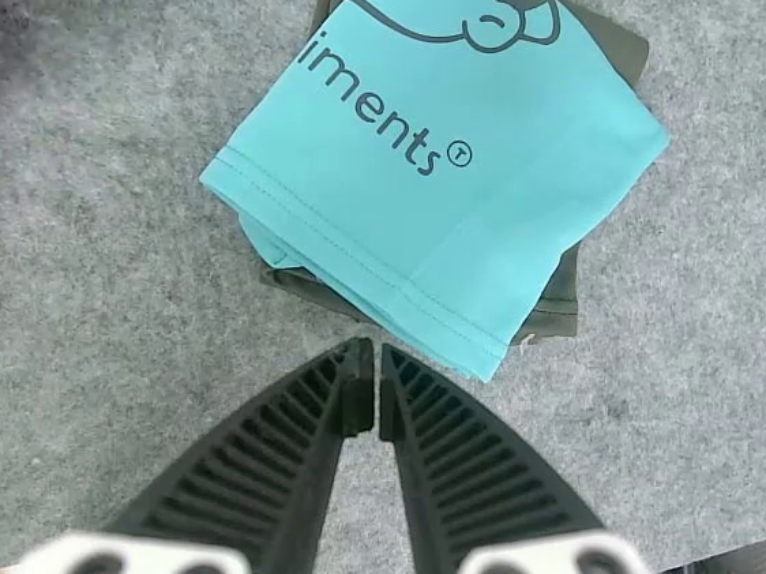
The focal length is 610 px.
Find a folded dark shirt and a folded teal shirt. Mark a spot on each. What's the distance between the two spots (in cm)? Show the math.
Folded dark shirt: at (567, 306), depth ≈ 30.1 cm
Folded teal shirt: at (447, 162), depth ≈ 26.6 cm
Offset in the image plane ≈ 8.9 cm
Depth offset = 30.1 - 26.6 = 3.5 cm
Straight-line distance = √(offset in the image plane² + depth offset²) = √(8.9² + 3.5²) = 9.6 cm
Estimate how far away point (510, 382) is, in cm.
32.2
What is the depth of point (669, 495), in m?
0.351
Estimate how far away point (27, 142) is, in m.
0.256
